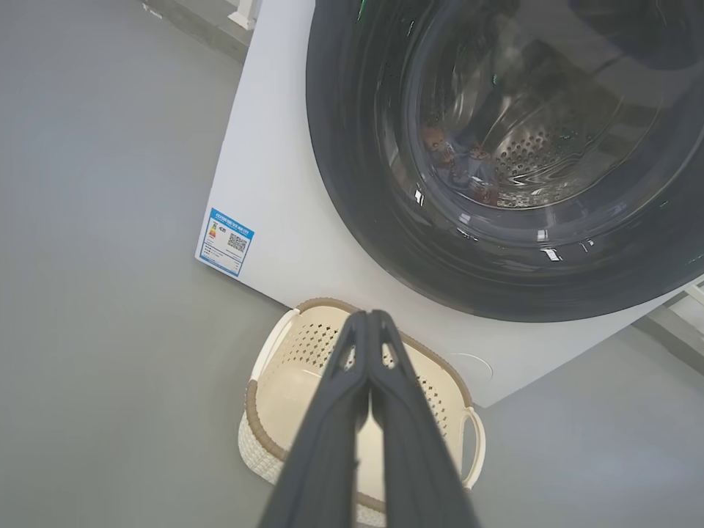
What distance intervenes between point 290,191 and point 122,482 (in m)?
0.37

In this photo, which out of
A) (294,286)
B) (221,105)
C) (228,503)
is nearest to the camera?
(228,503)

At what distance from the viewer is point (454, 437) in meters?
0.47

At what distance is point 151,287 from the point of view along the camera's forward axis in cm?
54.4

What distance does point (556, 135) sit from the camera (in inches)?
14.14

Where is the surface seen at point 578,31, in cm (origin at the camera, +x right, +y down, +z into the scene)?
(20.3, -21.0, 29.8)

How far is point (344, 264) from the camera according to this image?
51.3cm

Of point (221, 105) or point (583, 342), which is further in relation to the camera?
point (221, 105)

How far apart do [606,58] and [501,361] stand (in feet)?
1.40

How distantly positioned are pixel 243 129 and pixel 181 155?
14.33 inches

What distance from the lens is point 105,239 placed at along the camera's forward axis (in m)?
0.56

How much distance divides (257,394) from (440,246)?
261 millimetres

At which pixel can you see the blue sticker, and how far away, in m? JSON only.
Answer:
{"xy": [228, 240], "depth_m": 0.546}

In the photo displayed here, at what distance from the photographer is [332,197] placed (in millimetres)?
417

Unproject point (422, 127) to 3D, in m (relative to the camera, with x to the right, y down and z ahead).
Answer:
(0.077, -0.151, 0.391)

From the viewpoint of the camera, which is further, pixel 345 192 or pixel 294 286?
pixel 294 286

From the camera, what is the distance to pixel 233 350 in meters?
0.54

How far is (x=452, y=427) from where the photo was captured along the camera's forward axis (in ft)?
1.57
